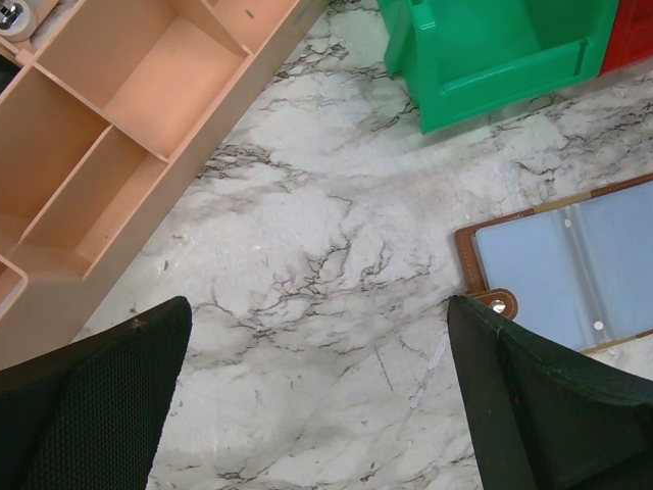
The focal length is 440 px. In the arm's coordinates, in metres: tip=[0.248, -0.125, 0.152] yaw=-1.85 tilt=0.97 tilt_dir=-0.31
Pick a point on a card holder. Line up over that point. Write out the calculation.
Card holder: pixel (590, 259)
Going straight down, the gripper lands at: (319, 299)
Gap right in the picture ≈ 0.182 m
Gap up in the picture ≈ 0.026 m
Picture right, in the arm's axes = (cos(yaw), sin(yaw)) = (cos(-1.85), sin(-1.85)) = (-0.276, -0.961)
Picture up, in the arm's axes = (-sin(yaw), cos(yaw)) = (0.961, -0.276)
Move = gap right · picture right + gap up · picture up = 0.182 · (-0.276, -0.961) + 0.026 · (0.961, -0.276) = (-0.025, -0.182) m
Goal = tip + move = (0.248, -0.125) + (-0.025, -0.182) = (0.223, -0.307) m
Length of the move = √((-0.025)² + (-0.182)²) = 0.184 m
Lined up before the move (within 0.02 m)? 0.184 ≥ 0.02, so no
